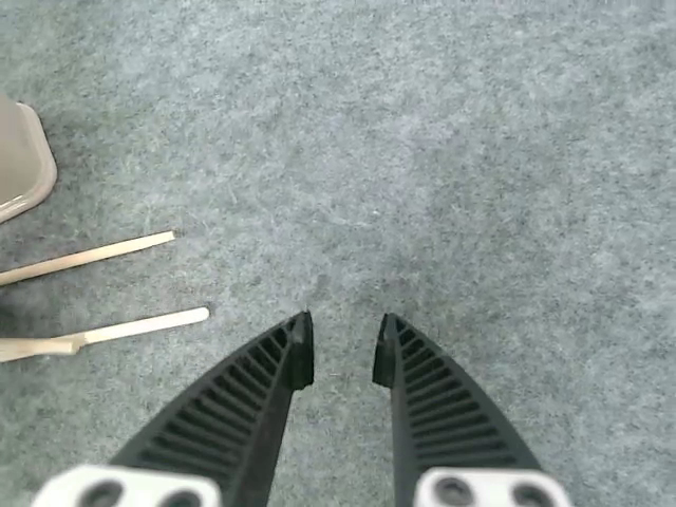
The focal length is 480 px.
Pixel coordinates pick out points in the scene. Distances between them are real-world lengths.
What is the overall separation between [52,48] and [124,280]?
167 millimetres

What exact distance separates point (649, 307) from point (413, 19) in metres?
0.177

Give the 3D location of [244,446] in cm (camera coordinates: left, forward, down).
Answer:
(1.6, 8.7, 3.6)

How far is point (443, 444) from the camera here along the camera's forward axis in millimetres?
87

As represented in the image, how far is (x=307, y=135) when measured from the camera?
23.7cm

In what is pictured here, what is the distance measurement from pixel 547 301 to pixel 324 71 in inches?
6.13

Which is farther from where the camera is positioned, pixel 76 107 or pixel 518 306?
pixel 76 107

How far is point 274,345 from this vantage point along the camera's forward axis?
11.9 cm

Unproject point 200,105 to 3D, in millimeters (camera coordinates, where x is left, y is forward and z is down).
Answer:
(71, 255, -77)

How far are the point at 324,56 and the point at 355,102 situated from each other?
35 millimetres

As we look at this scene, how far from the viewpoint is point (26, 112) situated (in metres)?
0.257

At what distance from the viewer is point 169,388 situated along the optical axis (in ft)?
0.672

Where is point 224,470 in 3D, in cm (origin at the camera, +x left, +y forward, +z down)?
(1.8, 8.1, 3.7)

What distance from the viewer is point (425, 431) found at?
3.58 inches

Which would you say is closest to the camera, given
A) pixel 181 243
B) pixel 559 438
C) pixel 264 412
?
pixel 264 412

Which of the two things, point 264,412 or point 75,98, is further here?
point 75,98

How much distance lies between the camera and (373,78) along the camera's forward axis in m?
0.243

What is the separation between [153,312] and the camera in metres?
0.218

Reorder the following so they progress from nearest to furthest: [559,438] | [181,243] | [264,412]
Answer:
[264,412], [559,438], [181,243]

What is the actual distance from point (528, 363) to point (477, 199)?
72mm

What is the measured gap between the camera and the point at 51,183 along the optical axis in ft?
0.821

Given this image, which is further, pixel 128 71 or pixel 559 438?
pixel 128 71

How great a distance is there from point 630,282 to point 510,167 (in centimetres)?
6.7
